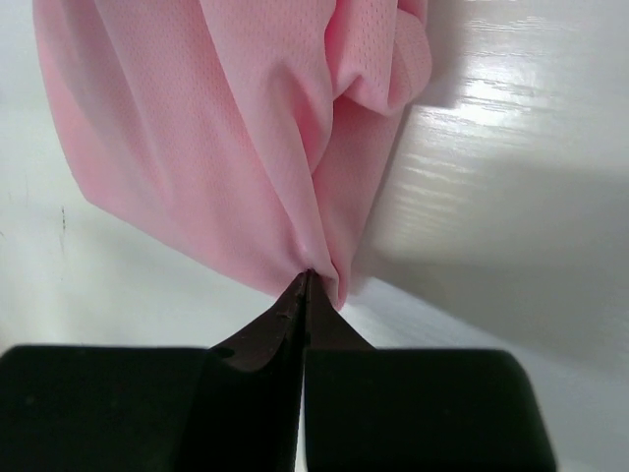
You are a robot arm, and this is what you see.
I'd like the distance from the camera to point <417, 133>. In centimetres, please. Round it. It's about 13 centimetres away.
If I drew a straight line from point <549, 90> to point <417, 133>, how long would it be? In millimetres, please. 39 millimetres
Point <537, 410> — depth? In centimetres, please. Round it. About 3 centimetres.
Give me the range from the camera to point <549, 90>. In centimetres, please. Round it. It's roughly 10 centimetres from the lens.
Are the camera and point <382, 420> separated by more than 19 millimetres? yes
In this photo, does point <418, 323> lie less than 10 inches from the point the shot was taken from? yes
